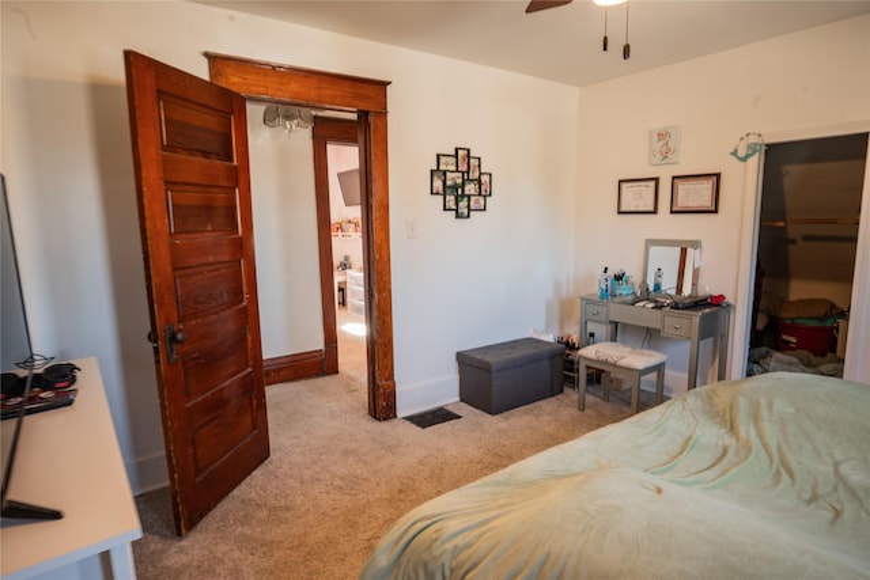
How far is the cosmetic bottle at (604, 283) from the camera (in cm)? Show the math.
Edge pixels: (604, 266), (604, 300)
Actual size ≈ 25.1 cm
Size in the image = 300 − 266 = 34 px
Focal length ≈ 480 px
Distance = focal length × actual size / size in the image = 480 × 25.1 / 34 = 354.4 cm
